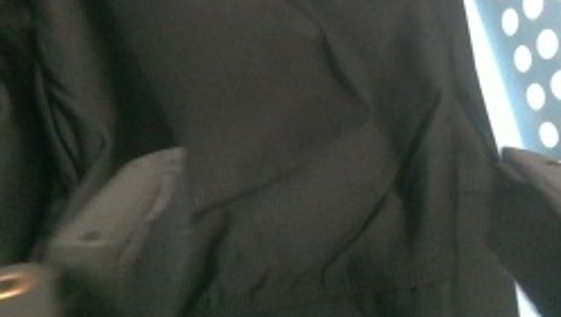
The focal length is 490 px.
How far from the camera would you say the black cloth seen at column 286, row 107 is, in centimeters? about 21.9 centimeters
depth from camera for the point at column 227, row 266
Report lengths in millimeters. about 208 millimeters
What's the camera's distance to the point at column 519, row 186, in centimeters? about 8.6 centimeters
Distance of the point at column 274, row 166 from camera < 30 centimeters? yes
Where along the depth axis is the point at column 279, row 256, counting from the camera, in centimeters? about 20.7 centimeters
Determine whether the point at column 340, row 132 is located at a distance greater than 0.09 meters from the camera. yes
